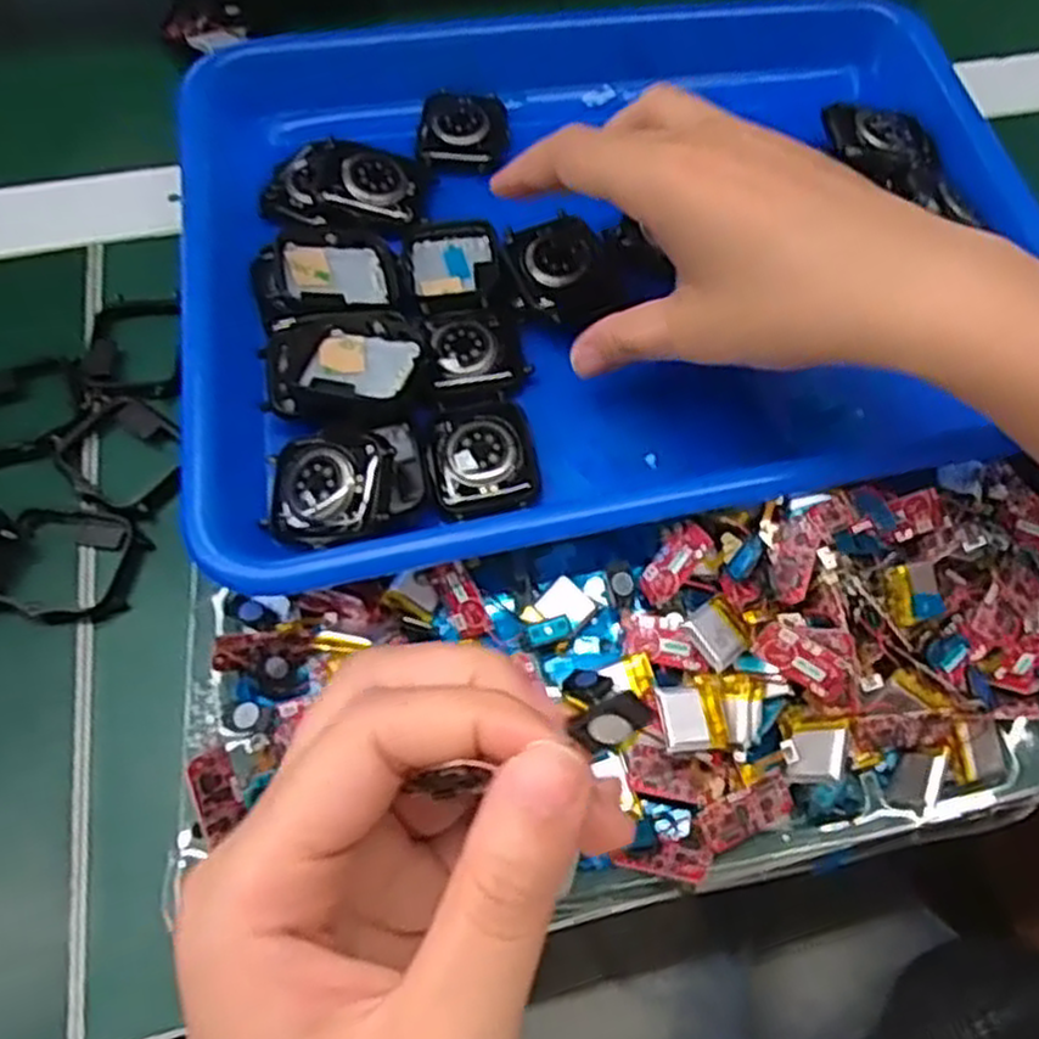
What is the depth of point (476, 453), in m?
0.304
